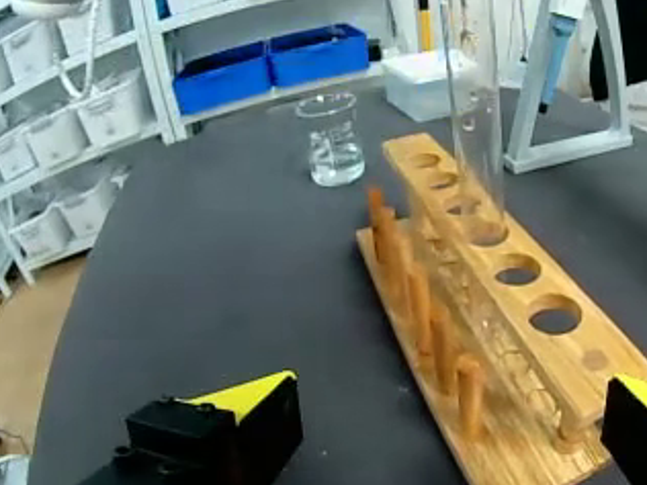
Looking through the camera, pixel x=400, y=451 is about 205 millimeters away.
From the lens, pixel x=326, y=15 is about 2130 millimeters away.
The additional distance from the camera to pixel x=435, y=72, beyond pixel x=535, y=291, is 366 millimeters.
From the viewpoint, pixel x=596, y=131 is farther than pixel x=162, y=326 by approximately 100 millimeters.
